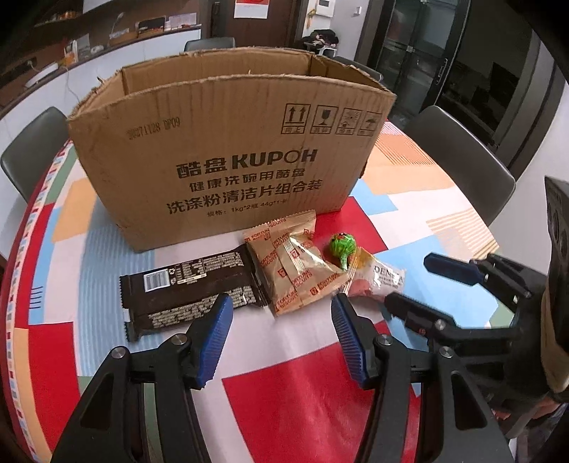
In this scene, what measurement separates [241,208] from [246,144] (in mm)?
64

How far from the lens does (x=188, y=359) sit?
2.76 inches

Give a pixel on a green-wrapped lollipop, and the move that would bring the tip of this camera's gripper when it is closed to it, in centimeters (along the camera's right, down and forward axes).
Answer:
[343, 247], offset (5.6, -3.0, 6.3)

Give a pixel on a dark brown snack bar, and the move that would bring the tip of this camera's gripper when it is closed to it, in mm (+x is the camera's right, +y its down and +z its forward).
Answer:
(188,289), offset (-73, 2, 27)

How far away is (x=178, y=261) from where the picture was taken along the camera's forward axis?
185mm

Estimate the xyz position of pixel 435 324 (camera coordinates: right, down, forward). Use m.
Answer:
(0.087, 0.047, 0.095)

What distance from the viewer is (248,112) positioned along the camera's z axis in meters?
0.109

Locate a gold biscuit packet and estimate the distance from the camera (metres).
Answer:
[292,263], 0.166 metres

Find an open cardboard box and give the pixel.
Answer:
[227, 150]

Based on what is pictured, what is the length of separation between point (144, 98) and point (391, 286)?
217 millimetres

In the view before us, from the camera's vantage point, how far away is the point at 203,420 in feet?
0.373

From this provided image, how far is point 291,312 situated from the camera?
0.173 m

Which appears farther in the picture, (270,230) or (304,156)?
(270,230)

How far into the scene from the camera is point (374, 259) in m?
0.180

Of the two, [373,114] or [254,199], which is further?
[254,199]

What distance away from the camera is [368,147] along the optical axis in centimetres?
16.4

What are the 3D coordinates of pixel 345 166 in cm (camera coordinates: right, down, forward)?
(5.6, -6.7, 17.8)

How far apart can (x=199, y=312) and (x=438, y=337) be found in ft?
0.524

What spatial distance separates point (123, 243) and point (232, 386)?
0.174 metres

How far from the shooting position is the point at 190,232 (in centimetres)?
18.5

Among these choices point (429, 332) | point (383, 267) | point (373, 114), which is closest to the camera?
point (429, 332)
